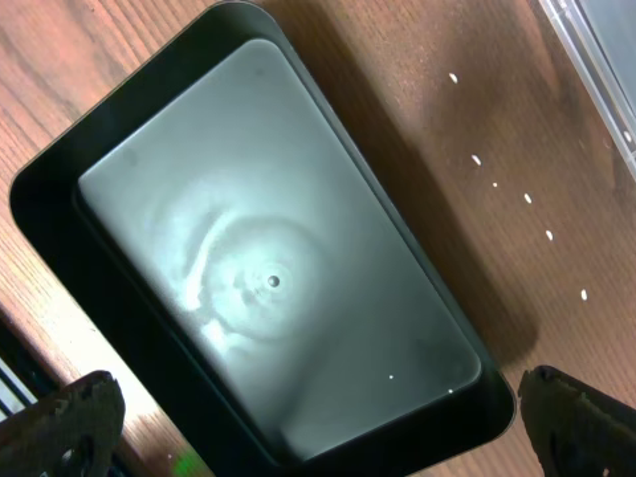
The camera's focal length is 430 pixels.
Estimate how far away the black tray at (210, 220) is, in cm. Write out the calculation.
Physical size ≈ 18.6 cm
Edges: (130, 365), (388, 200)
Size in the image = sqrt((388 - 130)^2 + (365 - 200)^2) = 306 px
Distance from the camera = focal length * physical size / size in the image = 430 * 18.6 / 306 = 26.1 cm
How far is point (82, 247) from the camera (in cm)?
27.3
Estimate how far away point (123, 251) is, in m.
0.285
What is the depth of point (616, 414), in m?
0.067
